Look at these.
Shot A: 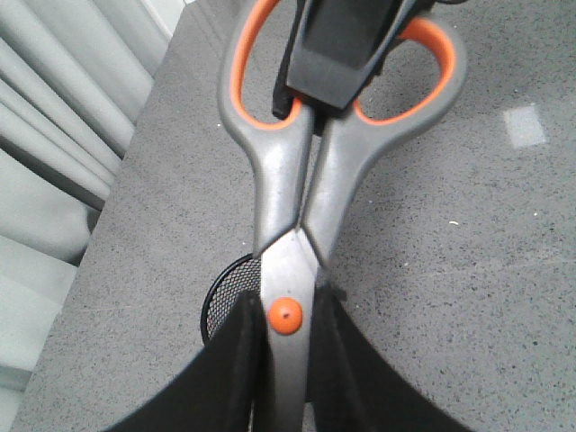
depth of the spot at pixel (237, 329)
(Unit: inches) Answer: Somewhere near 3.5 inches.
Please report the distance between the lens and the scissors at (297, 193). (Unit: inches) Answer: Looks like 5.0 inches.
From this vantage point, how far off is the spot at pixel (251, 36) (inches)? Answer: The camera is 5.5 inches from the spot at pixel (251, 36).
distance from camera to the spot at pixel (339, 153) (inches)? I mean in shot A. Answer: It's roughly 5.2 inches from the lens.
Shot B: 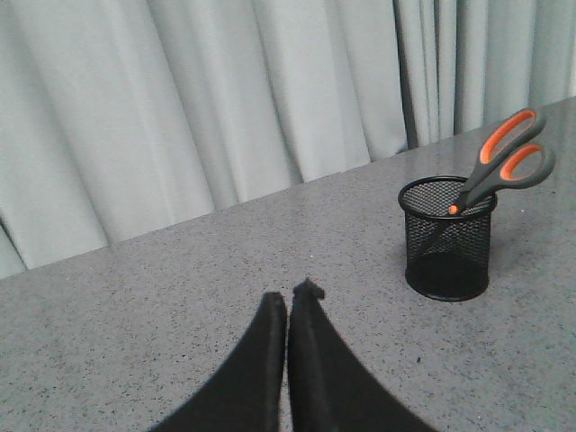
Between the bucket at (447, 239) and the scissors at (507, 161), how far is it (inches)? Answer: Straight line: 3.5 inches.
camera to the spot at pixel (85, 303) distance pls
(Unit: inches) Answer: About 20.3 inches from the camera.
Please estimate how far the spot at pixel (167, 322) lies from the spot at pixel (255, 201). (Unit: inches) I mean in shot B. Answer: I'd say 10.5 inches.
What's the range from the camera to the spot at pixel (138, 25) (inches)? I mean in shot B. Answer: I'd say 21.3 inches.
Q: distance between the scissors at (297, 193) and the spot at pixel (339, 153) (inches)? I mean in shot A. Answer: Estimated: 0.7 inches.
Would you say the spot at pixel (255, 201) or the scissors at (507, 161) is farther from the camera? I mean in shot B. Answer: The spot at pixel (255, 201) is deeper.
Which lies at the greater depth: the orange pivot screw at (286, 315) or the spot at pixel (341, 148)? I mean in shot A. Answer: Farther: the spot at pixel (341, 148)
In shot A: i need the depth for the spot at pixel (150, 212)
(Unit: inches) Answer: Looks like 22.5 inches.
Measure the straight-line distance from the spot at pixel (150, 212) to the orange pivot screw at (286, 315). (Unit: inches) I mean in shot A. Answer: It comes to 19.4 inches.
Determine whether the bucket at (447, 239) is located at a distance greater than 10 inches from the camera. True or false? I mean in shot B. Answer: true
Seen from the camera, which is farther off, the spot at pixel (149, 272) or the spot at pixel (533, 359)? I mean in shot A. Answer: Looks like the spot at pixel (149, 272).
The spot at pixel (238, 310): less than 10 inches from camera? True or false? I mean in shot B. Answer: false
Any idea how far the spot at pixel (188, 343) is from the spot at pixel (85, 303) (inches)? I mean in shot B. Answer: About 6.3 inches.
